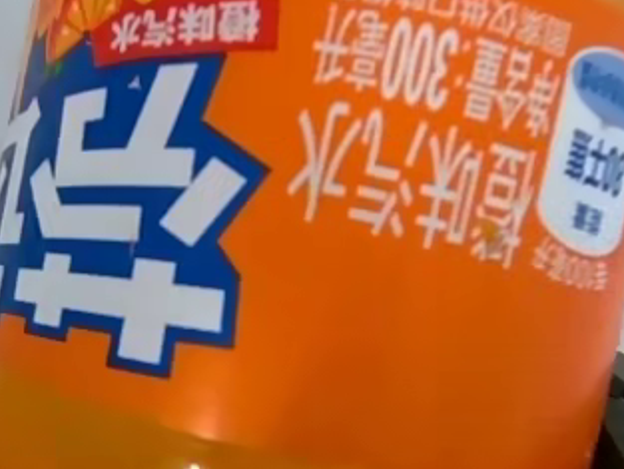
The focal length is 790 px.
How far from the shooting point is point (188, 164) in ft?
0.199

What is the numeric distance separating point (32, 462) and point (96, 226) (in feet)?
0.064

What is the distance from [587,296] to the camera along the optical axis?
69 mm

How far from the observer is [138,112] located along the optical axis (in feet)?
0.204

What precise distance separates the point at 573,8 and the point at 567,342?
26 mm

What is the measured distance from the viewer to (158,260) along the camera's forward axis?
5.9 cm

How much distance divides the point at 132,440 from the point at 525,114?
39 mm

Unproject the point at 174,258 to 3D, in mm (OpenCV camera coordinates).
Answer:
(-10, 2, 59)

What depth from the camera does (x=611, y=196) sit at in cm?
7.0

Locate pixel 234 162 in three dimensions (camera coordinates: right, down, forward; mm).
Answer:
(-6, -5, 60)

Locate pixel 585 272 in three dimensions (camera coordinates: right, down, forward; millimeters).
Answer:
(22, 3, 68)

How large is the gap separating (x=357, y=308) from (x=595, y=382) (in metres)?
0.024

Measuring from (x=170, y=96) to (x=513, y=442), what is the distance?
38 mm

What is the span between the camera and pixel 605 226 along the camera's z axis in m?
0.069

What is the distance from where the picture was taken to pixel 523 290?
6.5cm

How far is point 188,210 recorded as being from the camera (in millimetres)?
60

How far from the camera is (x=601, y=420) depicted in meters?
0.074

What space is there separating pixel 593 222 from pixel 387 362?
0.021 meters
